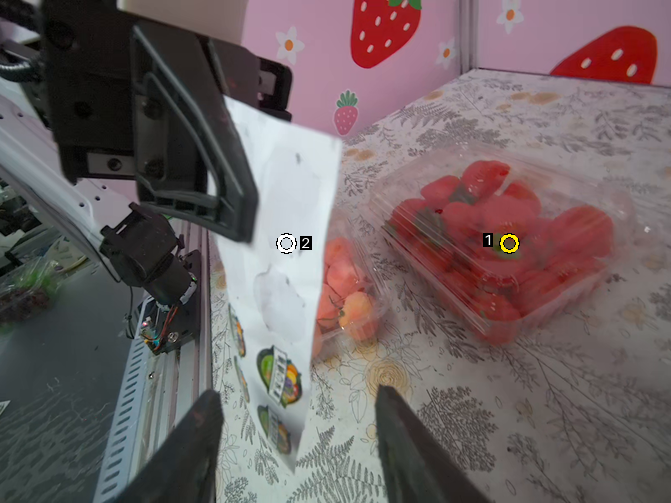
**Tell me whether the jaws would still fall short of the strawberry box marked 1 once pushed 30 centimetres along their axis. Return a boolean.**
False

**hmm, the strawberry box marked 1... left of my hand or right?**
Right

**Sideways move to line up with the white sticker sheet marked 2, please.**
0.3 centimetres left

